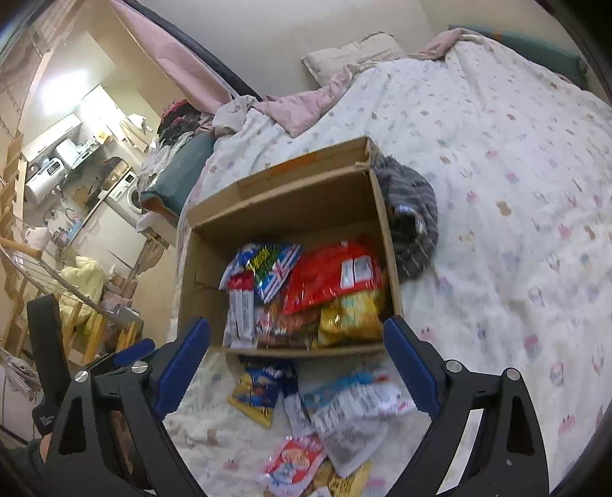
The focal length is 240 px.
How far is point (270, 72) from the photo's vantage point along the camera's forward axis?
3.938 feet

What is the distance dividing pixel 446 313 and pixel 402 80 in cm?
76.4

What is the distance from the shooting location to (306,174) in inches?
17.00

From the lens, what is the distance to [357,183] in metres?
0.254

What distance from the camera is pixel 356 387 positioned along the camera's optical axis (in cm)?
18.4

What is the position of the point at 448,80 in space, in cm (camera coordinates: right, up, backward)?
(52.2, 59.9, -51.1)

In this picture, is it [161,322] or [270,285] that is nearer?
[270,285]

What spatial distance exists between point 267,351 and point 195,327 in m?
0.141

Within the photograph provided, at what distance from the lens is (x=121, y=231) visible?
2.135 m

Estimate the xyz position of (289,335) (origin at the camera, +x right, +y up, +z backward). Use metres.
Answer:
(-0.008, -0.095, -0.266)

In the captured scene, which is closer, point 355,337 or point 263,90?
point 355,337

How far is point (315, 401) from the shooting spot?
0.700 ft

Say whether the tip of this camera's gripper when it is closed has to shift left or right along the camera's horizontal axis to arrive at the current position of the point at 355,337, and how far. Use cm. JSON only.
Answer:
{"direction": "right", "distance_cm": 6.2}

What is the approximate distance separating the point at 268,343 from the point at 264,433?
124mm

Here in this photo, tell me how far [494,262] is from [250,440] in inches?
14.90

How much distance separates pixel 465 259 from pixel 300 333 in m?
0.225

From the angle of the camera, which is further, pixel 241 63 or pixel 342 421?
pixel 241 63

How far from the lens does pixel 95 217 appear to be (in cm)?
183.3

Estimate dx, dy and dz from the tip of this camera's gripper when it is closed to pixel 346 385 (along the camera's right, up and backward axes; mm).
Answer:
(46, -87, -64)

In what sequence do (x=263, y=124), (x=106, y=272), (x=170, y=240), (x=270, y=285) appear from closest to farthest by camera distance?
(x=270, y=285)
(x=263, y=124)
(x=170, y=240)
(x=106, y=272)

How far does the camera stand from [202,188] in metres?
0.569

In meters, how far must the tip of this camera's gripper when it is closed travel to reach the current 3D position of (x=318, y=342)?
0.150

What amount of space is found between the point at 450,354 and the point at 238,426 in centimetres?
27.7

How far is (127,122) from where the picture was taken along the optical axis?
81.38 inches

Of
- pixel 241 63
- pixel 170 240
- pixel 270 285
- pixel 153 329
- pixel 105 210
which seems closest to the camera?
pixel 270 285

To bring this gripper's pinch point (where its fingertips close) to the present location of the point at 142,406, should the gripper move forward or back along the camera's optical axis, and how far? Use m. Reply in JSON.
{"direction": "back", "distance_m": 0.080}

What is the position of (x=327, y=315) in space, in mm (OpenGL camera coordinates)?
(36, -69, -259)
